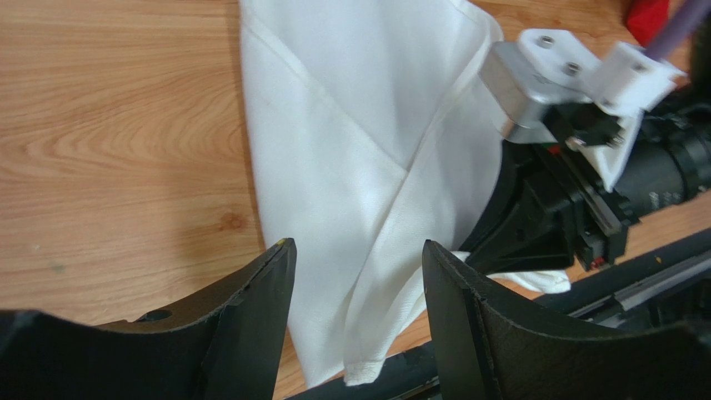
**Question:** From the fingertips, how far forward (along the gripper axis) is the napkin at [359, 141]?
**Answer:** Looking down the gripper's axis, the fingertips are behind the napkin at [359, 141] by 0.12 metres.

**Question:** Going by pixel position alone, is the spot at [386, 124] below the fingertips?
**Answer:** No.

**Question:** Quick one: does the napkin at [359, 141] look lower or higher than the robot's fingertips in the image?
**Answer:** In the image, the napkin at [359, 141] appears higher than the robot's fingertips.

